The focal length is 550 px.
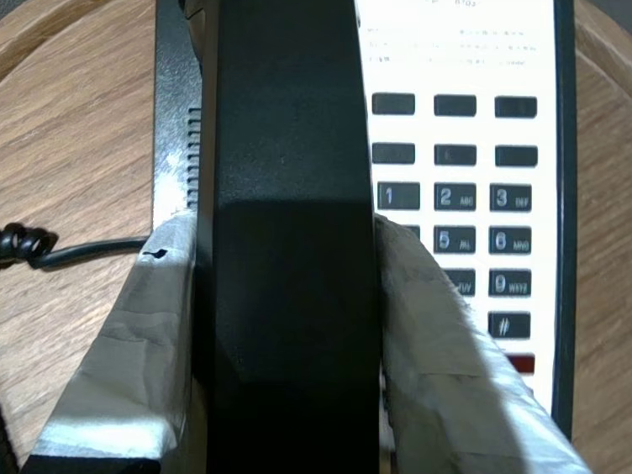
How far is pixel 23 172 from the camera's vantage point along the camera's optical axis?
216mm

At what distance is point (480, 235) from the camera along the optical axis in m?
0.199

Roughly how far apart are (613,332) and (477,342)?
0.196 metres

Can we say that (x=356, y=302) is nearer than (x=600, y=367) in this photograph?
Yes

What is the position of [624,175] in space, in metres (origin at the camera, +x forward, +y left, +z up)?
(0.262, -0.132, 0.027)

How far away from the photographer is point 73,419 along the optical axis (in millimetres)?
62

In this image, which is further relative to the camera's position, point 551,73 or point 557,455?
point 551,73

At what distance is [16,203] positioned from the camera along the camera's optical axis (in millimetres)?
213

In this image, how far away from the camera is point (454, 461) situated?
0.065 meters

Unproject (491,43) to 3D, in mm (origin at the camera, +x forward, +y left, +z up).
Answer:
(203, -60, 67)

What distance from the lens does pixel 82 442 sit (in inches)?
2.33

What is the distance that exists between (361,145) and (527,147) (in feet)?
0.380

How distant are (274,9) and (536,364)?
6.02 inches

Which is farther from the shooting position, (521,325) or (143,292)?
(521,325)

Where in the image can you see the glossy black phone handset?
[281, 116]

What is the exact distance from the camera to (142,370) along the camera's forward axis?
0.231 ft

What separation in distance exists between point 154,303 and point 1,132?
181 millimetres

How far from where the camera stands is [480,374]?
0.251ft
